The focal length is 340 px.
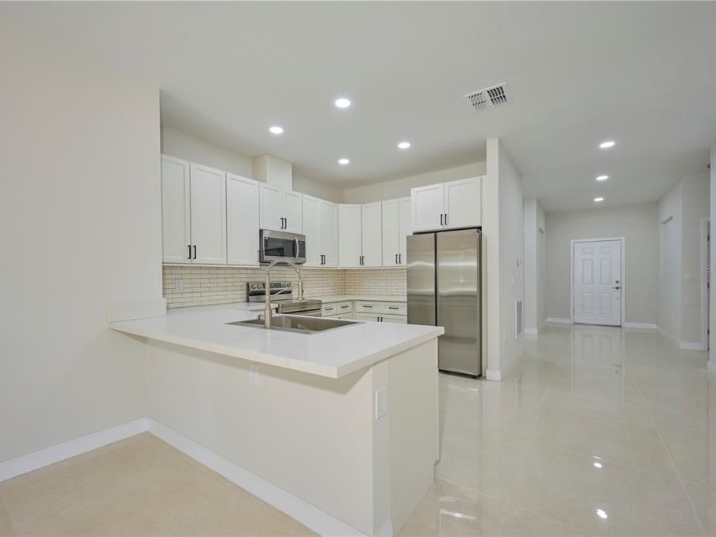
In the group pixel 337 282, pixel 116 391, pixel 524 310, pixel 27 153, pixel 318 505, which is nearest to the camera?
pixel 318 505

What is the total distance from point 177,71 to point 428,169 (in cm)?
349

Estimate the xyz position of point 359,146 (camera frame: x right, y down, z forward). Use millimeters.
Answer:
(11, -1455, 4038)

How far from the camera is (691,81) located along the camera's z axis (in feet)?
9.11

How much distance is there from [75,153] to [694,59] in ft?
14.3

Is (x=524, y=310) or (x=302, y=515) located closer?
(x=302, y=515)

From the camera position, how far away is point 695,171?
5216 mm

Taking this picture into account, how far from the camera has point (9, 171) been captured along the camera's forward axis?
6.51ft

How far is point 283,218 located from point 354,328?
2668mm

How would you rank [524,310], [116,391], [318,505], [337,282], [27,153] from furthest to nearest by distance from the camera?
[524,310]
[337,282]
[116,391]
[27,153]
[318,505]

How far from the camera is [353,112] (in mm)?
3203

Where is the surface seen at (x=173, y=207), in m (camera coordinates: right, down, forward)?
(-1.72, -0.57, 3.10)

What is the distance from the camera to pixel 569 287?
331 inches

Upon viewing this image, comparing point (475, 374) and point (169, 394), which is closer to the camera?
point (169, 394)

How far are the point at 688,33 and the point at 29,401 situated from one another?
187 inches

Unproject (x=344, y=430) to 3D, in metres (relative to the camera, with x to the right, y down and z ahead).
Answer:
(-0.06, 0.72, 1.51)

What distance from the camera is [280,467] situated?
1.76 metres

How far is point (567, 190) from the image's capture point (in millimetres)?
6270

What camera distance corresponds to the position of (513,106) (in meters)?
3.12

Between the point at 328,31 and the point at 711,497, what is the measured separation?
135 inches

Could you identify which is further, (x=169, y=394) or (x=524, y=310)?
(x=524, y=310)

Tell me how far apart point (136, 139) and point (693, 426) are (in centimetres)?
488

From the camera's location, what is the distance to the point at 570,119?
339 centimetres
